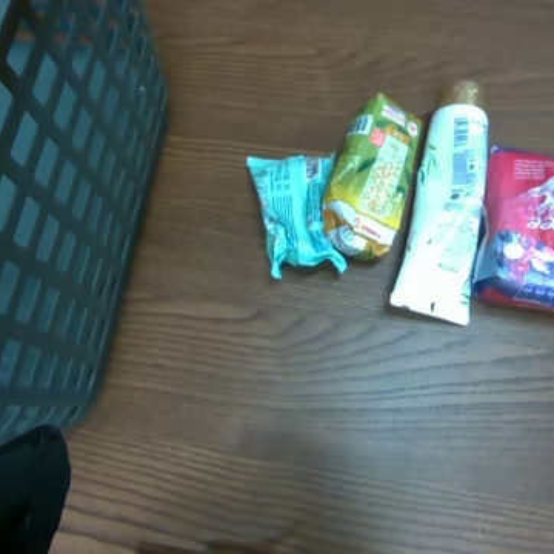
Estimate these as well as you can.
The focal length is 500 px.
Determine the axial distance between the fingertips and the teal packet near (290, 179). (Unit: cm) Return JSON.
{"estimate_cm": 36.7}

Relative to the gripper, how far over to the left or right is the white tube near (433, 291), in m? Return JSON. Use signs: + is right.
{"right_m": 0.093}

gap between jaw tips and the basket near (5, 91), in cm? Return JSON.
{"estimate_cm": 22.7}

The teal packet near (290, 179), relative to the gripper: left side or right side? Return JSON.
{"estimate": "left"}

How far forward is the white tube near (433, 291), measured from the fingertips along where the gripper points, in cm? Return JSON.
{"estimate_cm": 29.4}

